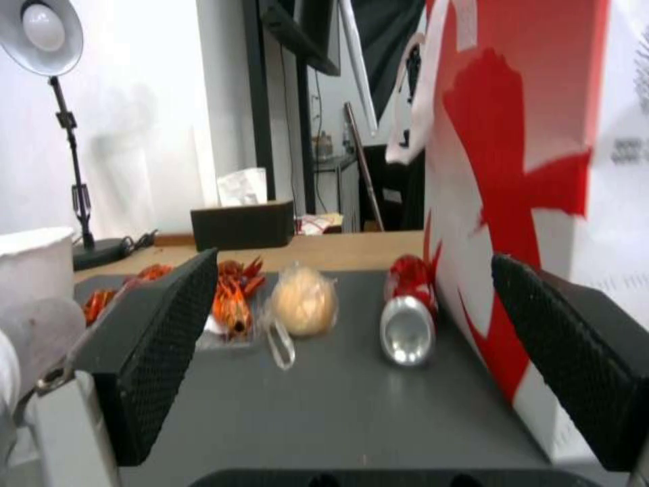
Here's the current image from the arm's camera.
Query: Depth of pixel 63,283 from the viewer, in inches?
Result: 21.4 in
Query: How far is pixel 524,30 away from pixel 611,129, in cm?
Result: 6.9 cm
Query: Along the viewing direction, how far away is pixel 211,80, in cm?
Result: 85.9 cm
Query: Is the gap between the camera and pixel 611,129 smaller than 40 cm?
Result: Yes
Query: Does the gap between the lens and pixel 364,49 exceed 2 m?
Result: No
